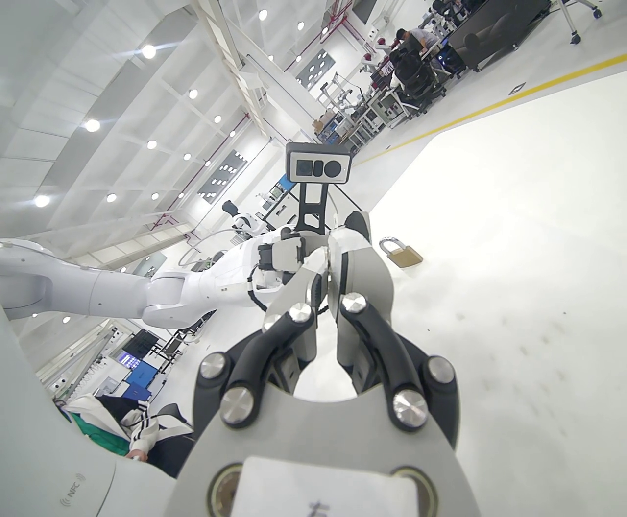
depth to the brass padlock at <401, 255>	37 centimeters
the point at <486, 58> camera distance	323 centimeters
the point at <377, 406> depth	6 centimeters
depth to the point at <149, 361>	442 centimeters
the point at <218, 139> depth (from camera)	599 centimeters
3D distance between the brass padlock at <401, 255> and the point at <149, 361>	570 centimeters
